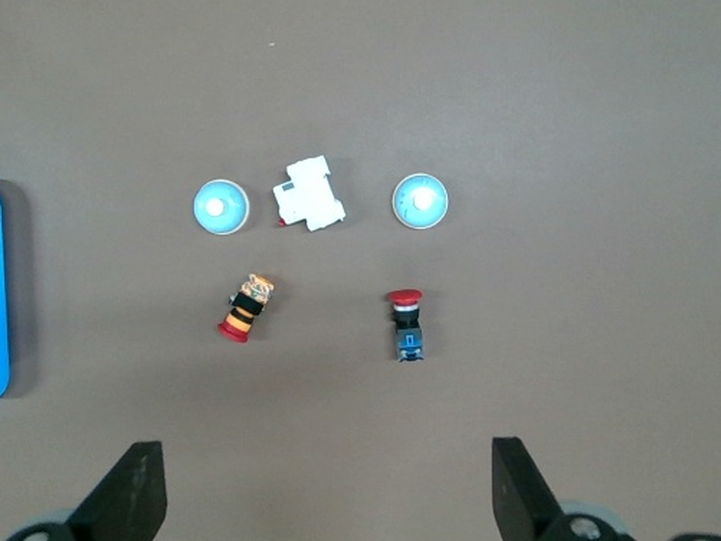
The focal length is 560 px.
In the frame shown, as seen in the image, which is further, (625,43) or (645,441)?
(645,441)

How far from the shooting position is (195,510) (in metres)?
0.702

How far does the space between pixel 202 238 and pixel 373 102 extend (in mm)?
258

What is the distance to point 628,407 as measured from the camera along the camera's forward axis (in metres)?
0.682

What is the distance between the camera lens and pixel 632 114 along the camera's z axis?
0.642 meters

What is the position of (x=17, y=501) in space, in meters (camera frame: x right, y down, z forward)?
(-0.426, 0.287, 0.703)

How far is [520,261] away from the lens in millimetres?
663

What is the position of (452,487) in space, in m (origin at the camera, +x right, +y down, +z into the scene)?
(0.114, 0.266, 0.695)

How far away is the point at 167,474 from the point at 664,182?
2.289 feet

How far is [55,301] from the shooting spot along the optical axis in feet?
2.206

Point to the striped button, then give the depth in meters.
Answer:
[248, 307], 0.643 meters

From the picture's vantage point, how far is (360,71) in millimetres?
639

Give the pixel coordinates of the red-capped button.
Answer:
(405,323)

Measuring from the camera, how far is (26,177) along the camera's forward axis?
656 millimetres

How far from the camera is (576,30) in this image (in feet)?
2.071

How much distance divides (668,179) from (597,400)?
0.916ft

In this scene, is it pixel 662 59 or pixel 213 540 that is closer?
pixel 662 59

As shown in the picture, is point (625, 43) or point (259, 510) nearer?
point (625, 43)

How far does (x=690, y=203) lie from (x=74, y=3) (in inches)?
30.01
